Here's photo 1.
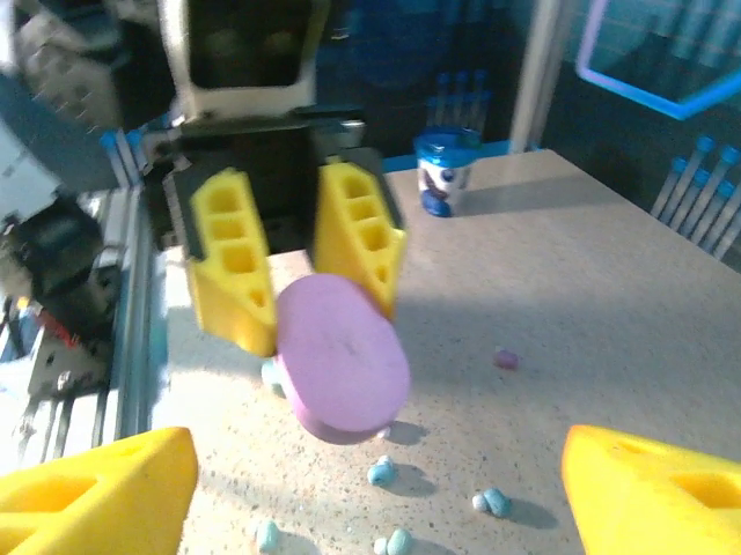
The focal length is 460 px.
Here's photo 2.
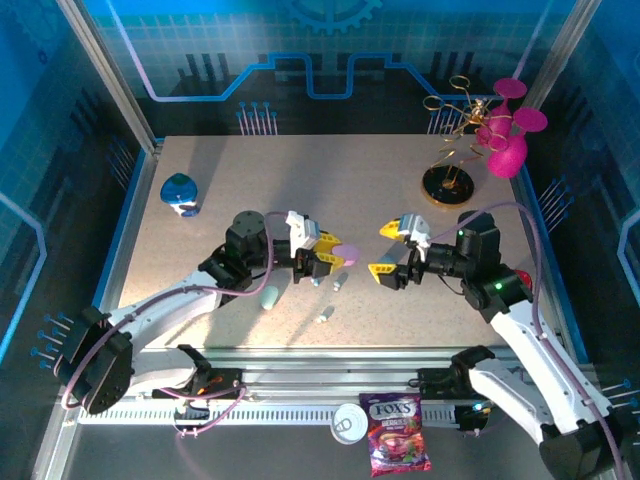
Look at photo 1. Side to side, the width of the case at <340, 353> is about 0.04 m.
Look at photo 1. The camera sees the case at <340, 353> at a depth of 0.15 m.
